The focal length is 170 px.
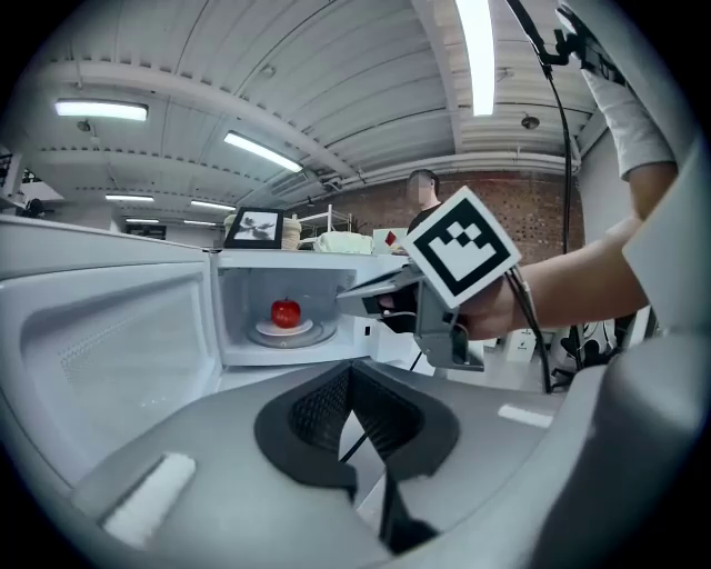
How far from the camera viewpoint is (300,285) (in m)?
0.57

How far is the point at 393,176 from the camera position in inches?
94.51

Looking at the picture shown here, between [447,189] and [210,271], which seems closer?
[210,271]

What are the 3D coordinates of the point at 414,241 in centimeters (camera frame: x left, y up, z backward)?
(-4.5, 3.1, -11.9)

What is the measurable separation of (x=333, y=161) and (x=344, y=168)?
27.3cm

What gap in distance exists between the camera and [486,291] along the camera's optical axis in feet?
0.40

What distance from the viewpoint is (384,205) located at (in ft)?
9.08

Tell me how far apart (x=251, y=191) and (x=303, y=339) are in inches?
169.46

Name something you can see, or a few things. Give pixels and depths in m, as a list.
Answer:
- white plate (277,331): 0.387 m

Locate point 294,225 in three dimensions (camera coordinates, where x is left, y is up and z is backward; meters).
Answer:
(0.165, 0.161, -0.433)

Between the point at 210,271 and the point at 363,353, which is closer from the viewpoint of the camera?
the point at 210,271

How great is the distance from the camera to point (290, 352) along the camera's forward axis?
0.34m

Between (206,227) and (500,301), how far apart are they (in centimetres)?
554.7

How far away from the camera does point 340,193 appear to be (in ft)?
10.60

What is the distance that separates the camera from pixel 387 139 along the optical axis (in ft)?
6.47

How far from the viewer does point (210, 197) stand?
10.052ft

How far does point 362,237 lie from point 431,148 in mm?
2698

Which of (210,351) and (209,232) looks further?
(209,232)
